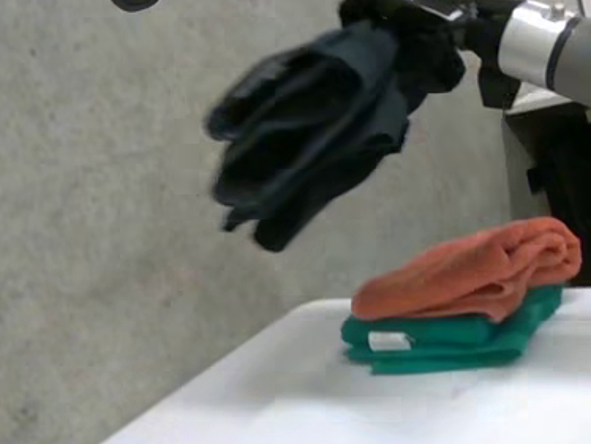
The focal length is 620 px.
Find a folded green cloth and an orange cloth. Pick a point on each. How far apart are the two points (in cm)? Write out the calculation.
Folded green cloth: pixel (447, 338), depth ≈ 63.3 cm
Orange cloth: pixel (479, 263), depth ≈ 60.9 cm
Offset across the image ≈ 8.7 cm
Depth offset = 63.3 − 60.9 = 2.4 cm
Distance = √(offset across the image² + depth offset²) = √(8.7² + 2.4²) = 9.0 cm
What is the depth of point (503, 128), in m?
1.799
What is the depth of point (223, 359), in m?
0.850
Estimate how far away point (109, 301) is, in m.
0.734
